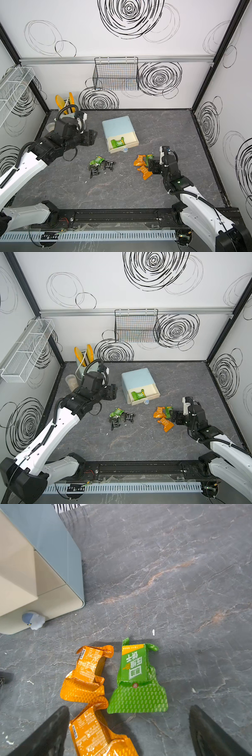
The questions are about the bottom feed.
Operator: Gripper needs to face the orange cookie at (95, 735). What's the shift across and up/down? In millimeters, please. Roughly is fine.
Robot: Left 37 millimeters, then down 76 millimeters.
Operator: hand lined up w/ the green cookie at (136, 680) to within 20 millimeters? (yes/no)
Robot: No.
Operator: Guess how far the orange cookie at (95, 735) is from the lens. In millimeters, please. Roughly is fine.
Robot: Approximately 153 millimeters.
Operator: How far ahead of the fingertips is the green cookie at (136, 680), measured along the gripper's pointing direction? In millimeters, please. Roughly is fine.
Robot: Approximately 61 millimeters.
